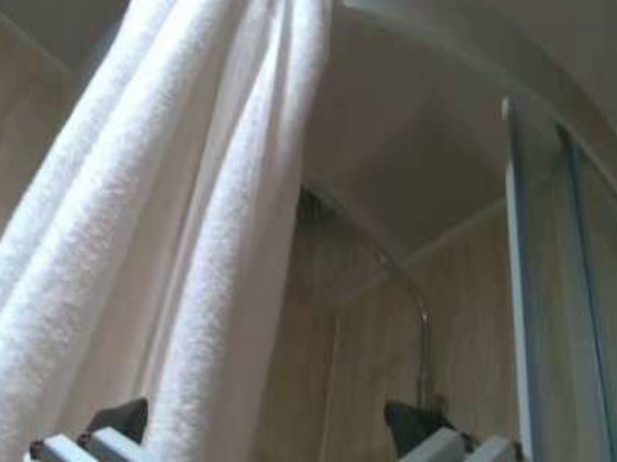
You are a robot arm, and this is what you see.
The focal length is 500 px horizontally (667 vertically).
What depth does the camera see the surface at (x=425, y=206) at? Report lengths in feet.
4.1

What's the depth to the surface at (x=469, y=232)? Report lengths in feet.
4.1

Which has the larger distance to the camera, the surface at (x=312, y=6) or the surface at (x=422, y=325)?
surface at (x=422, y=325)

